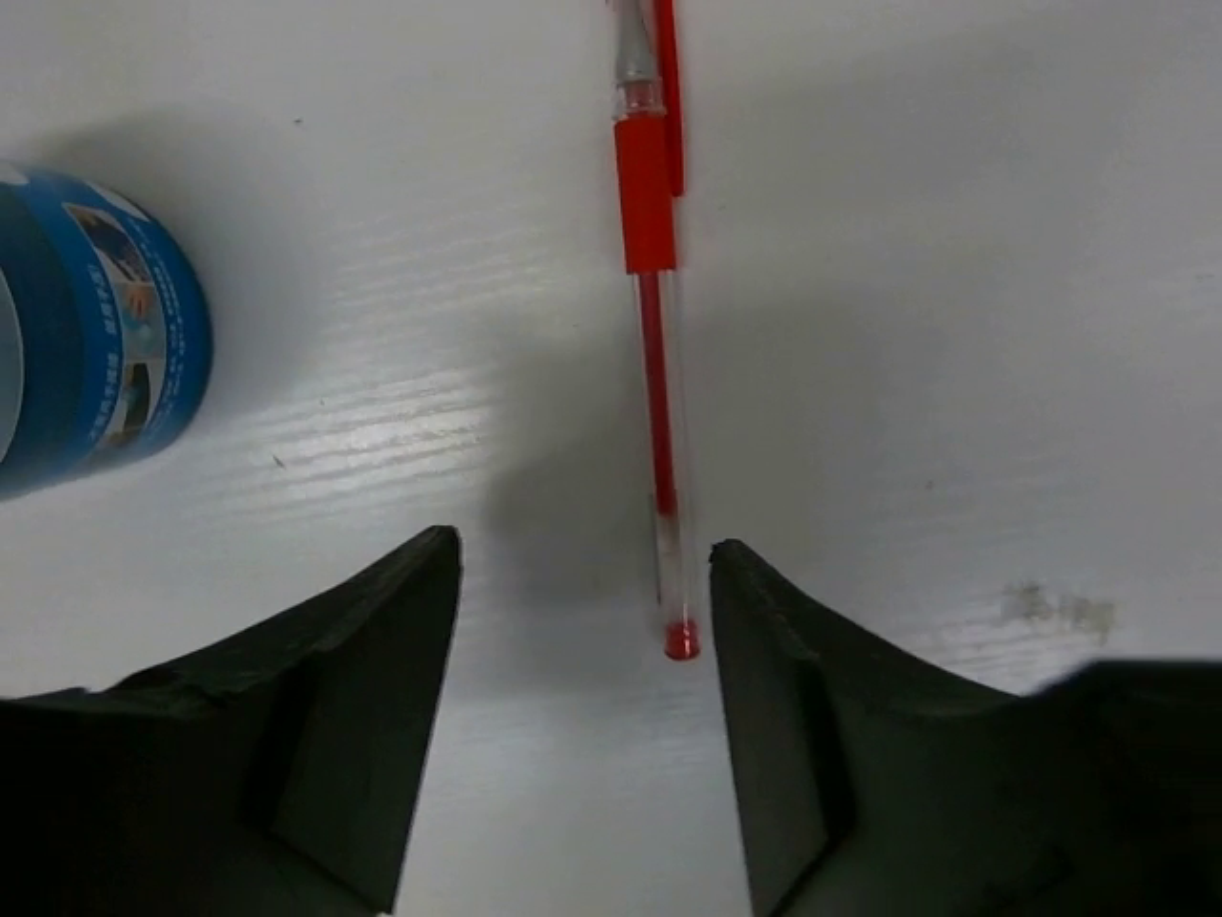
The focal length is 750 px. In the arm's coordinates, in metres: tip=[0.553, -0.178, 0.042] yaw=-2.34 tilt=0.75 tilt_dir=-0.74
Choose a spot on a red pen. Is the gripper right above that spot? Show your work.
Red pen: at (646, 128)
Going straight down, the gripper lands at: (586, 527)
Gap right in the image ~ 0.012 m
Gap up in the image ~ 0.083 m
Image right, in the arm's axes = (cos(yaw), sin(yaw)) = (cos(-2.34), sin(-2.34)) = (-0.696, -0.718)
Image up, in the arm's axes = (-sin(yaw), cos(yaw)) = (0.718, -0.696)
Move = gap right * image right + gap up * image up = 0.012 * (-0.696, -0.718) + 0.083 * (0.718, -0.696) = (0.051, -0.066) m
Target = tip + move = (0.553, -0.178) + (0.051, -0.066) = (0.604, -0.244) m
Length of the move = sqrt(0.051**2 + (-0.066)**2) = 0.083 m
Lined up (within 0.02 m)? 0.083 >= 0.02, so no
